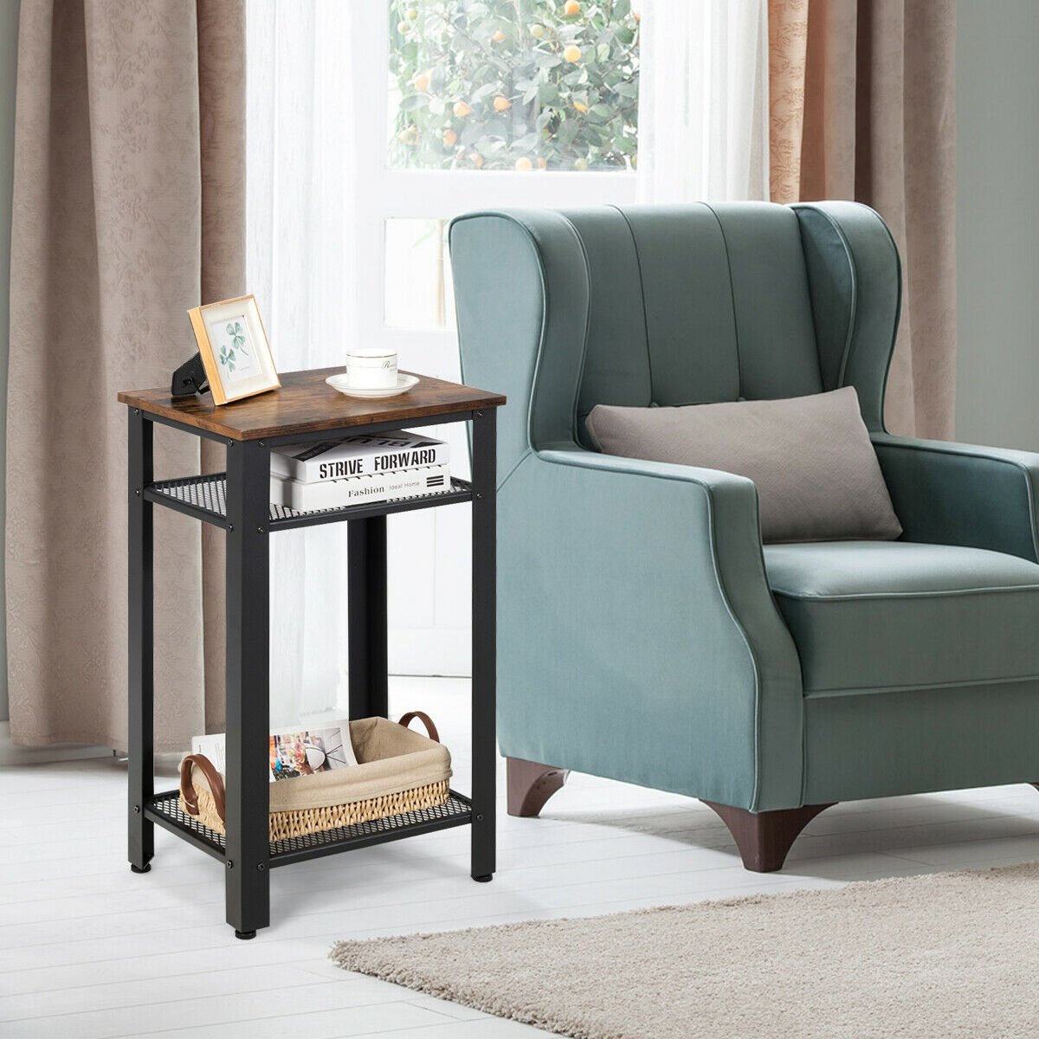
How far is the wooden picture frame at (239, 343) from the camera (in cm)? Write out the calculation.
Opposite edges: (221, 301), (249, 398)
Actual size ≈ 14.2 cm
Size in the image = √((249 − 221)² + (398 − 301)²) = 101 px
Focal length ≈ 3320 px
Depth = focal length × actual size / size in the image = 3320 × 14.2 / 101 = 466.8 cm
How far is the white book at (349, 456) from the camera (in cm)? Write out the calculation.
Opposite edges: (271, 469), (446, 445)
Actual size ≈ 24.5 cm
Size in the image = √((446 − 271)² + (469 − 445)²) = 177 px
Depth = focal length × actual size / size in the image = 3320 × 24.5 / 177 = 459.5 cm
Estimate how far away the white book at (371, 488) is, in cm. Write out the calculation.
Opposite edges: (271, 496), (450, 484)
Actual size ≈ 24.7 cm
Size in the image = √((450 − 271)² + (496 − 484)²) = 179 px
Depth = focal length × actual size / size in the image = 3320 × 24.7 / 179 = 458.1 cm
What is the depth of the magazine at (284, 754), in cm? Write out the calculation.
Opposite edges: (191, 753), (351, 736)
Actual size ≈ 24.2 cm
Size in the image = √((351 − 191)² + (753 − 736)²) = 161 px
Depth = focal length × actual size / size in the image = 3320 × 24.2 / 161 = 499.0 cm
